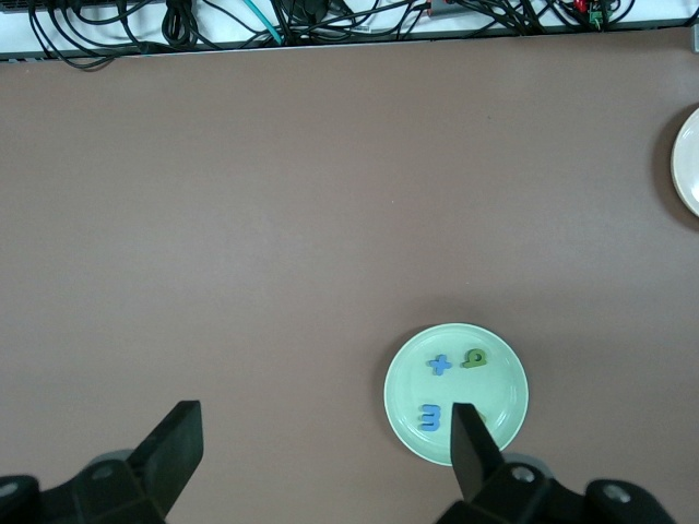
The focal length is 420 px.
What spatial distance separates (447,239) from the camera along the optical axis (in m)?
0.62

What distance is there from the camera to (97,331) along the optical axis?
0.63 meters

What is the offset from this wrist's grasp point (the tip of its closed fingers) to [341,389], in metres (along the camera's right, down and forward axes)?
(-0.007, 0.117, 0.456)

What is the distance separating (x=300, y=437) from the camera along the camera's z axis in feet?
2.03

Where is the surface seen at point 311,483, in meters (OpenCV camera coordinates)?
(-0.060, 0.318, 0.618)

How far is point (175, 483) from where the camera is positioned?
129 millimetres

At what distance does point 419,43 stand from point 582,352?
1.698 feet

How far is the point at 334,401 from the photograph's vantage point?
620mm

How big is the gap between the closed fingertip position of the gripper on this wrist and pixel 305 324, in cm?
46.4

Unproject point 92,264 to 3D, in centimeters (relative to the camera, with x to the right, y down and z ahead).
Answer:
(-39.2, -0.3, 63.2)

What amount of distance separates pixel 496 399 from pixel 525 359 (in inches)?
2.83

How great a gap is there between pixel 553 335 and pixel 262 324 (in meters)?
0.43

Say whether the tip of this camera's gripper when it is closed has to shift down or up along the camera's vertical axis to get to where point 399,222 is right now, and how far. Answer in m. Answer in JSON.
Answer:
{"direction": "up", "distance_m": 0.128}

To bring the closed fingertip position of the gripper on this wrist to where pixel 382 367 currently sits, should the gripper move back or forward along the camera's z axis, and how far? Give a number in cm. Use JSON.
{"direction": "forward", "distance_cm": 45.5}

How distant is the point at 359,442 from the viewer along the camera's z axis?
618mm

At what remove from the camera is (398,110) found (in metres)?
0.63

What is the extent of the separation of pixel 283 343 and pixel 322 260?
0.14 meters

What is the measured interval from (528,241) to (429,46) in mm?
327

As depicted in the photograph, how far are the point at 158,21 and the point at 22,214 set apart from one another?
35.9 centimetres

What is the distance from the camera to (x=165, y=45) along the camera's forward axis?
0.64 m

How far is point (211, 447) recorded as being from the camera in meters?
0.62

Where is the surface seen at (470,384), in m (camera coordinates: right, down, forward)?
(0.169, 0.171, 0.610)
